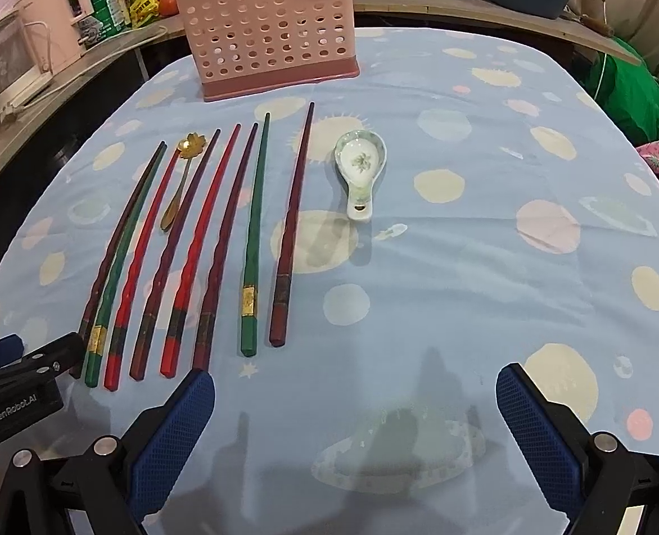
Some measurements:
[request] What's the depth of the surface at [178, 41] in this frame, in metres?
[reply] 0.67 metres
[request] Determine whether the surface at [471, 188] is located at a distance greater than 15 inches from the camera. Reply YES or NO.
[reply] NO
